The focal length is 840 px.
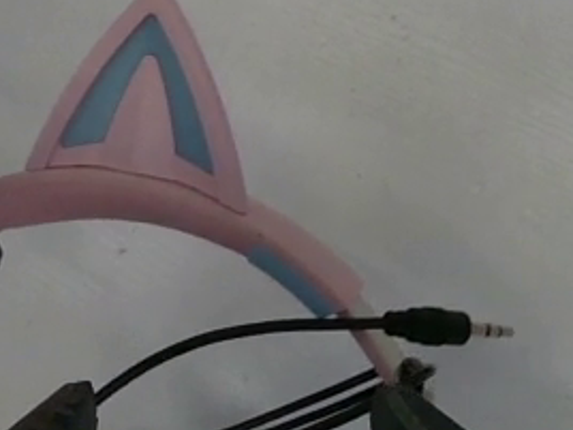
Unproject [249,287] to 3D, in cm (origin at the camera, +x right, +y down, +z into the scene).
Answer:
(-1.6, 3.0, 34.3)

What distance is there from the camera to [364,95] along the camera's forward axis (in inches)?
13.07

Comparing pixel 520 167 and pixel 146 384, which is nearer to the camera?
pixel 520 167

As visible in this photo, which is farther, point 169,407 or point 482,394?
point 169,407

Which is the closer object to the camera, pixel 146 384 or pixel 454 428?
pixel 454 428

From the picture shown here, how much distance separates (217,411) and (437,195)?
0.412 feet

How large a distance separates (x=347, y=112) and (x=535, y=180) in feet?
0.248

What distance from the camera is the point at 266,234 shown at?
0.591ft

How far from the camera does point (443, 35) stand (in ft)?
1.066

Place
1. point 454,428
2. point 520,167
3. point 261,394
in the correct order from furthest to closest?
point 261,394, point 520,167, point 454,428

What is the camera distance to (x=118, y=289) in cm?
35.8

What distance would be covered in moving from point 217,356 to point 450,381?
95mm

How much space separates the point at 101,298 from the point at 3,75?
0.110 m

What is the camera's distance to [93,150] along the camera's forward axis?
189mm

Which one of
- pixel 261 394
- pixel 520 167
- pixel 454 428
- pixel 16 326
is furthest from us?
pixel 16 326

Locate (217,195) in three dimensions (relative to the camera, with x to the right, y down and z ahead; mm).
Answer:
(-15, -4, 182)

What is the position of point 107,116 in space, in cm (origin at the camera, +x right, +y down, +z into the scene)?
(-4.0, -2.2, 18.7)

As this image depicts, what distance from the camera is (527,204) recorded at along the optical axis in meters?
0.316

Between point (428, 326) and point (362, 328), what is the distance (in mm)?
15

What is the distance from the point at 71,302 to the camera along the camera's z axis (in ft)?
1.196

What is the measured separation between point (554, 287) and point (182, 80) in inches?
7.32

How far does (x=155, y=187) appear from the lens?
184mm

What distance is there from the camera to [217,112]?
181 mm
